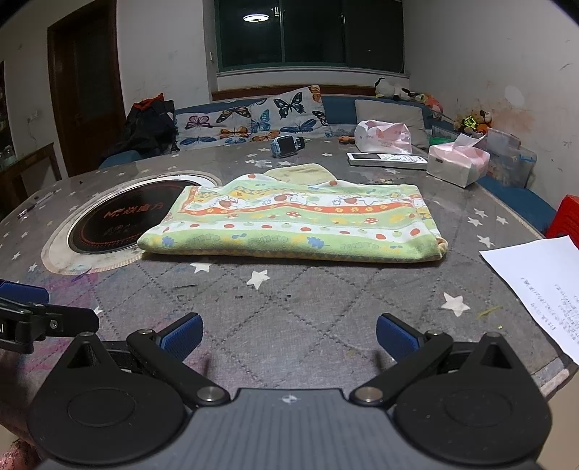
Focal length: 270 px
shallower of the point at 392,381 and the point at 337,50: the point at 392,381
less depth (the point at 452,168 vs the point at 257,46): the point at 452,168
the point at 364,118 vs the point at 308,47 farther: the point at 308,47
the point at 60,199 range from camera: 1.5ft
straight-line distance the point at 257,46 to the point at 452,168: 8.9ft
straight-line distance the point at 308,47 to the point at 60,199: 9.0ft
